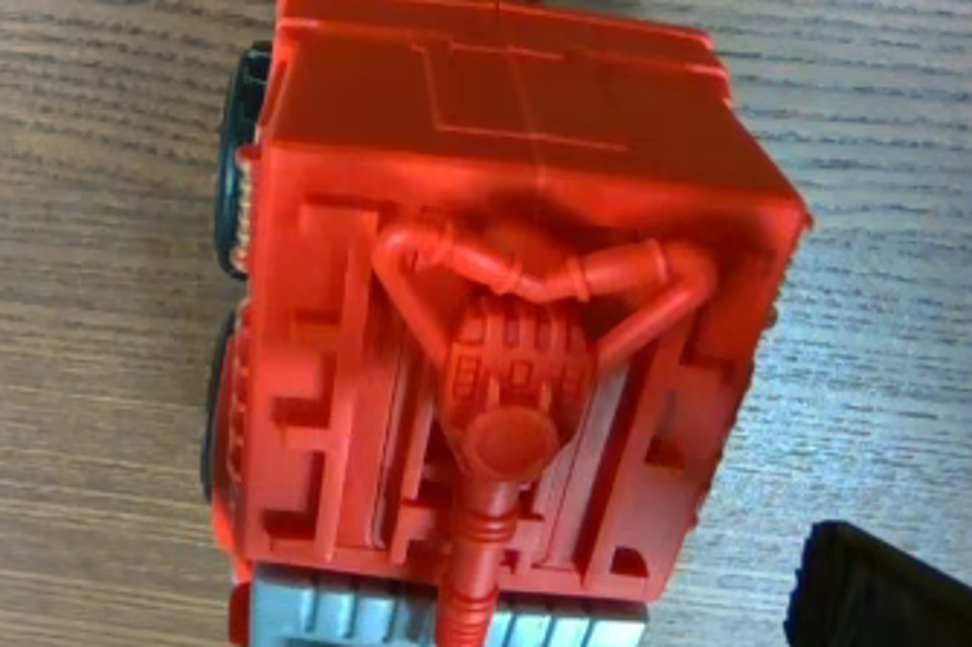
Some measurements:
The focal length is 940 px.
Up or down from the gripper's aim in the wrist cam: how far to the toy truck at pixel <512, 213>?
4.0cm up
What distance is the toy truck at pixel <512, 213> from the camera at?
approx. 7.5cm
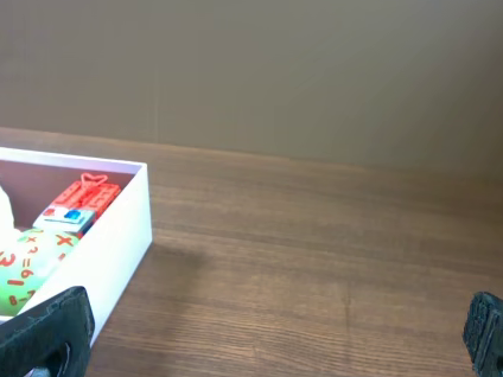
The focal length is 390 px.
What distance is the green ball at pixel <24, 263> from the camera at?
approx. 24.3cm
